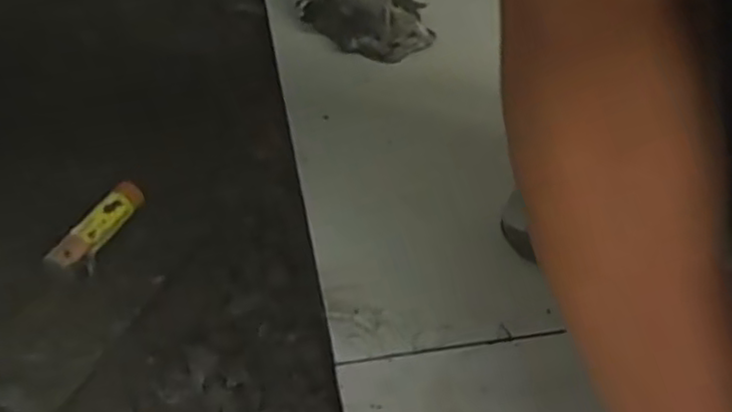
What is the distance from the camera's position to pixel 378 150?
0.705m

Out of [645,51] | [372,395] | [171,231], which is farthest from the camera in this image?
[171,231]

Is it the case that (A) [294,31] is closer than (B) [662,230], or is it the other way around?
(B) [662,230]

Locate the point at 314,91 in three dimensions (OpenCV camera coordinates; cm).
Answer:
(-5.7, -12.7, 77.3)

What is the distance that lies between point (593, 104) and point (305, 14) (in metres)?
0.693

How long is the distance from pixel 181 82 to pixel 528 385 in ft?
1.806

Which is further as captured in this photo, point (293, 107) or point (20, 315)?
point (293, 107)

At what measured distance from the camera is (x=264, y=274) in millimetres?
566

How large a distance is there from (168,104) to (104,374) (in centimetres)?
36.6

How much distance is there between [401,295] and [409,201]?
115 millimetres

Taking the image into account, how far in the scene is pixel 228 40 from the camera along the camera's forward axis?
89.7cm

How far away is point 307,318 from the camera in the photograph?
545 millimetres

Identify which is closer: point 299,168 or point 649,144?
point 649,144

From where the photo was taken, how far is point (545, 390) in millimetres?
477

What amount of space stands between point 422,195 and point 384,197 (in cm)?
3.5

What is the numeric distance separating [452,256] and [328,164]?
0.569ft

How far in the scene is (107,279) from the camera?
1.880ft

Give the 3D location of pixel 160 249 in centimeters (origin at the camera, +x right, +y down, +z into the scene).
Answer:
(-17.7, 3.7, 60.1)

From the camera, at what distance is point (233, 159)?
0.711 m

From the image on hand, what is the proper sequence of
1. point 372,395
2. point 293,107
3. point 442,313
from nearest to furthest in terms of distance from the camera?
point 372,395, point 442,313, point 293,107

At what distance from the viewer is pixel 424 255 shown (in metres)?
0.583

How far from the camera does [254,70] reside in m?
0.832

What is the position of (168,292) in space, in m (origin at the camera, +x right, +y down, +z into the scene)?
(-0.160, 0.070, 0.567)
